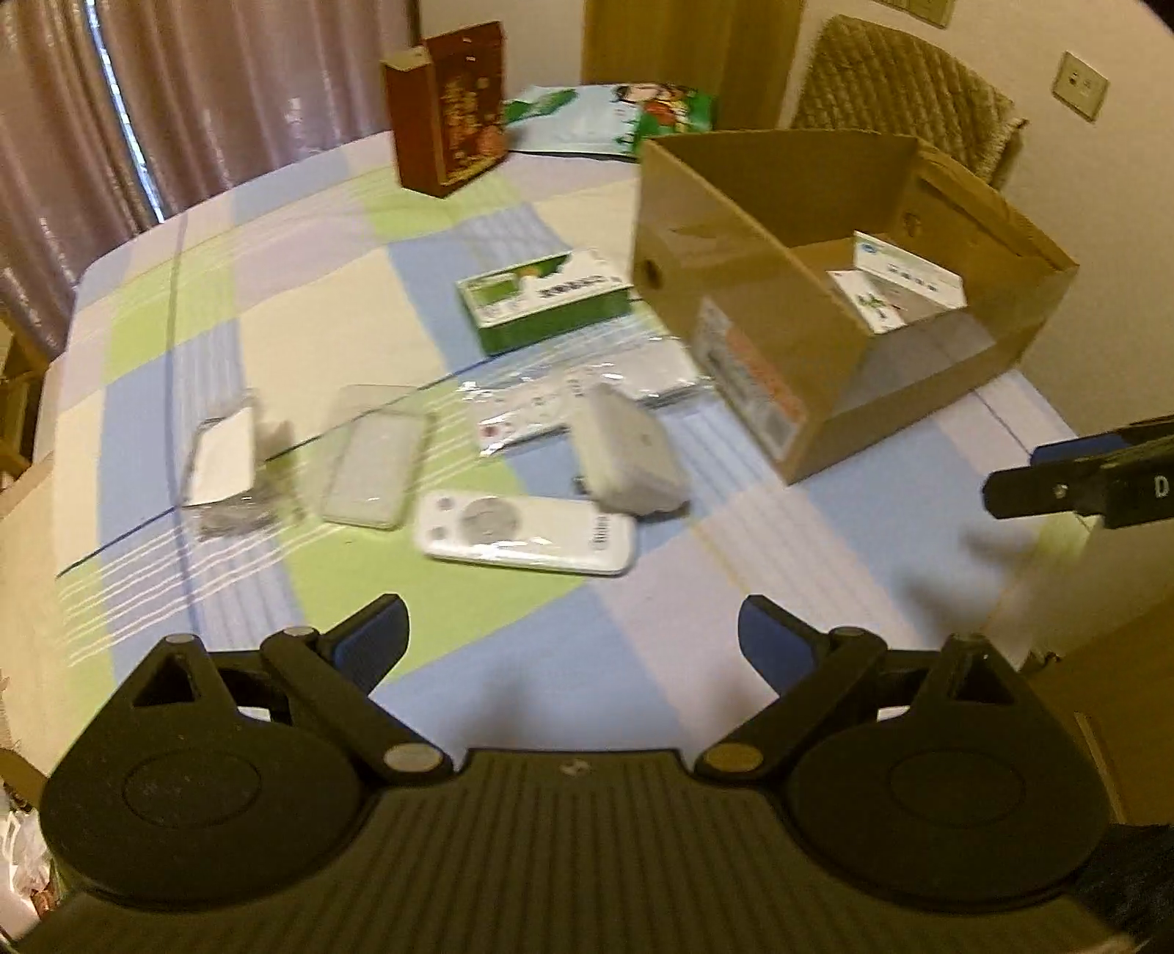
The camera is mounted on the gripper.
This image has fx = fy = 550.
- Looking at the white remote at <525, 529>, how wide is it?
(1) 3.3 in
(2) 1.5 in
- 2
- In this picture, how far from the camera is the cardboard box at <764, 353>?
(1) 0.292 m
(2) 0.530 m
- 1
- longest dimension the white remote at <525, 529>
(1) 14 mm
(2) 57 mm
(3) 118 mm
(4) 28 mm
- 3
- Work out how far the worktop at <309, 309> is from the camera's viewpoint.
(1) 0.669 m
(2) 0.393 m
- 2
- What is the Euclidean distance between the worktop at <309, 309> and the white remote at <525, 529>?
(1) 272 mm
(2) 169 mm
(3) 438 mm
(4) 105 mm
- 1
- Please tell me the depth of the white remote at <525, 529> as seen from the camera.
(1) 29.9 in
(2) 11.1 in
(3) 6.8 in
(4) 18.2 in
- 2
